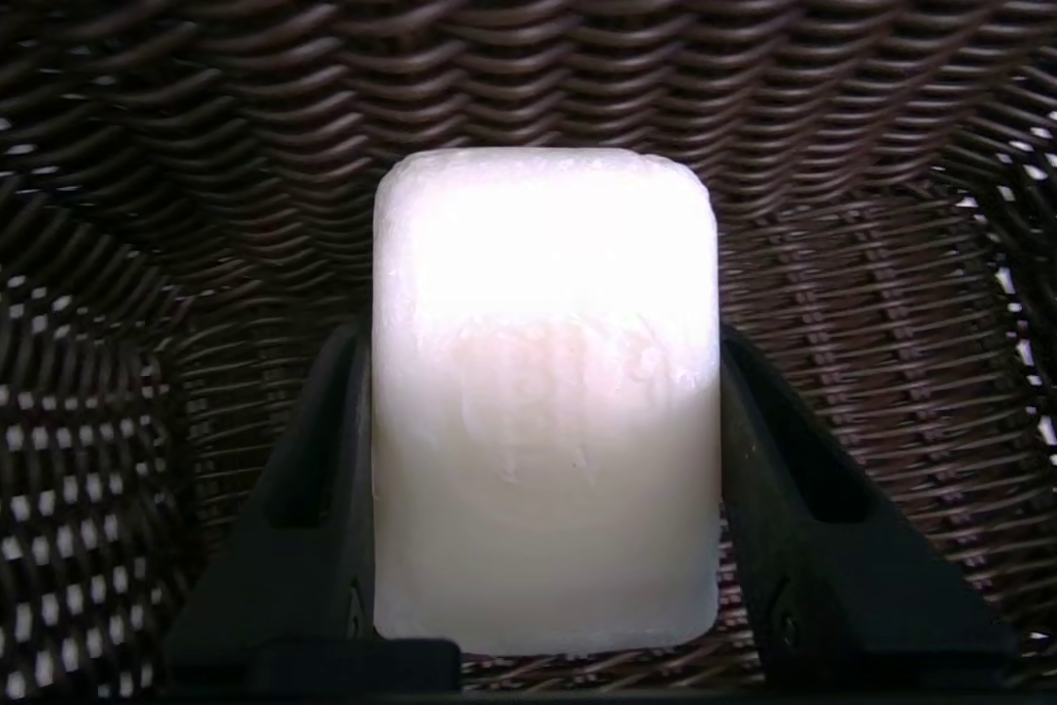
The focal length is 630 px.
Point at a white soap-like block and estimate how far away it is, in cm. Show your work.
Pixel: (548, 311)
Opposite edges: (543, 148), (548, 652)
Span in pixels = √((548 − 543)² + (652 − 148)²) = 504 px
True span ≈ 9.0 cm
Depth = focal length × true span ÷ span in pixels = 630 × 9.0 ÷ 504 = 11.2 cm
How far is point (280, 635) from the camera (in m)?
0.069
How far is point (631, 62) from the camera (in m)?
0.116
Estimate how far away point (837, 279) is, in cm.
17.6
